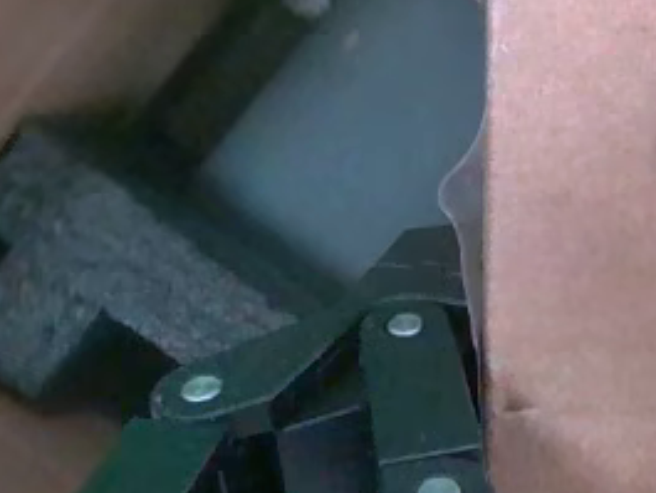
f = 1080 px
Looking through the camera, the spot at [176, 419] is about 4.4in away.
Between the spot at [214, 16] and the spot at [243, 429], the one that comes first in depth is the spot at [243, 429].
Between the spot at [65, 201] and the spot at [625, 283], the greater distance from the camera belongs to the spot at [65, 201].
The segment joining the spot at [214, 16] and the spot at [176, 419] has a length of 15.8in.
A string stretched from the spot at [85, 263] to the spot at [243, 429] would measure 13.0in.
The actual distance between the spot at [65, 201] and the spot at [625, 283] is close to 13.3in.
